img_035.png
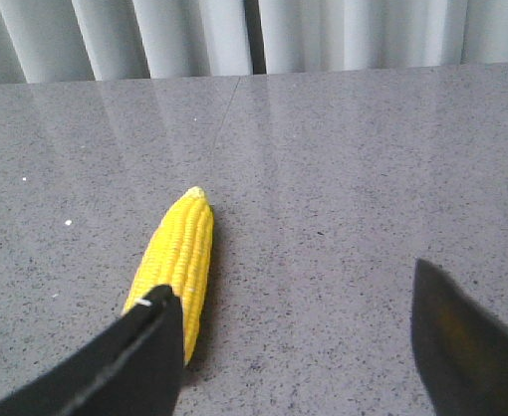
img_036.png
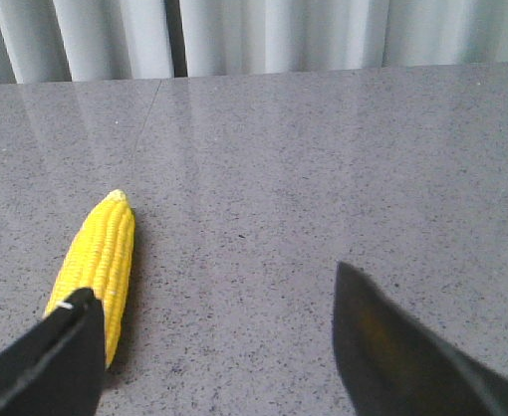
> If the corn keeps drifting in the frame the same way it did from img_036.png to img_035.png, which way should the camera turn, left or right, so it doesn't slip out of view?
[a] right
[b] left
a
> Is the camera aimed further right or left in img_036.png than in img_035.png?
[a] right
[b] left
a
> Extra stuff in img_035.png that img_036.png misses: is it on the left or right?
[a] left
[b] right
a
